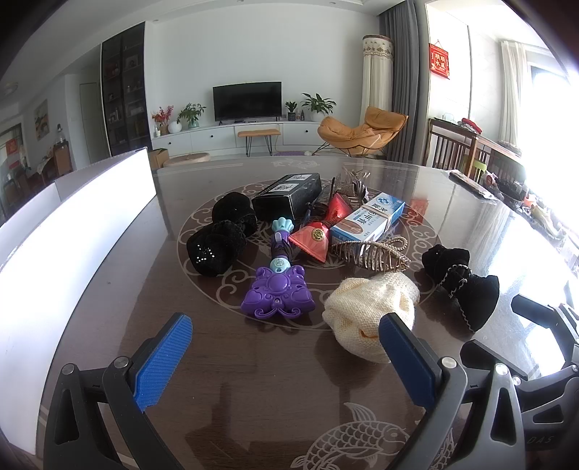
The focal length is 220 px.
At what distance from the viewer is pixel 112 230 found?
252 mm

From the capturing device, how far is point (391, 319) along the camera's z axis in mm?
95

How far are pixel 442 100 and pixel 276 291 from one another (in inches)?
110.83

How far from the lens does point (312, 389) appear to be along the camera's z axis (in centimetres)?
12.7

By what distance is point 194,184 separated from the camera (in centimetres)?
42.1

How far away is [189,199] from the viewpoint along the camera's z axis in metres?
0.361

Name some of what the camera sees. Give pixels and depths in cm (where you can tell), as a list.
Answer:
- black box (287, 195): 25.4 cm
- cream knitted pouch (366, 310): 13.1 cm
- dark wooden table (253, 379): 13.4 cm
- white panel (72, 231)
- purple toy wand (276, 285): 17.8 cm
- blue-and-white carton (368, 216): 25.8 cm

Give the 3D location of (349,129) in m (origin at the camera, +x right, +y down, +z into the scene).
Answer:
(0.664, -1.233, 1.948)

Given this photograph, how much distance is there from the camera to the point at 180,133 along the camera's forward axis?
7.895 ft

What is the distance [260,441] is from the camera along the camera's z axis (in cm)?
9.8

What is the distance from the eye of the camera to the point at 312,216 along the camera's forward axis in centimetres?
26.7

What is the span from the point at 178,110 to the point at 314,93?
182.8 centimetres

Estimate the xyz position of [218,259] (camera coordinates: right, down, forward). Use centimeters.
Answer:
(-6.0, 0.8, 19.7)

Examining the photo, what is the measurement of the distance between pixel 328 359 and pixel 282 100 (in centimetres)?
300.6

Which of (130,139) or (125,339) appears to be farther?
(130,139)

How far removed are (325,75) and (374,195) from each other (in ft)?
9.320

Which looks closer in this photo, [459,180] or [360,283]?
[360,283]

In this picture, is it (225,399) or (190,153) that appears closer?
(225,399)
